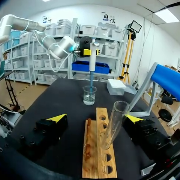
- distance from the surface at x=100, y=83 to the surface at x=92, y=78: 1ft
- distance from the surface at x=98, y=25 to the surface at x=146, y=32: 5ft
- distance from the surface at x=132, y=97 to the surface at x=68, y=33: 7ft
